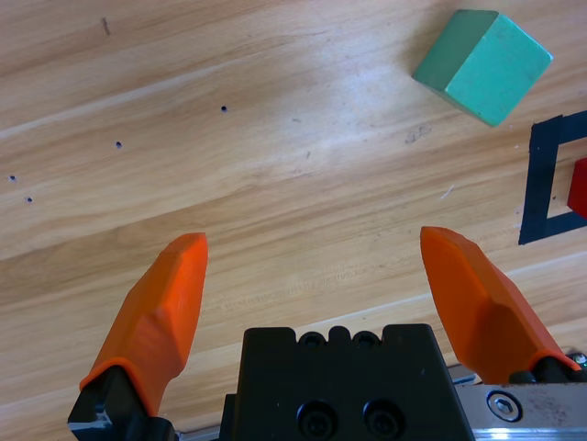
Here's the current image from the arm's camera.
Given point (371,320) and point (530,200), return the one closer to the camera.
Point (530,200)

Estimate how far from the lens point (199,108) is. Use mm. A rough figure will do.
208 millimeters

How far off is point (199,108) from point (530,200)? Use mm. A rough figure will do.
245 millimeters

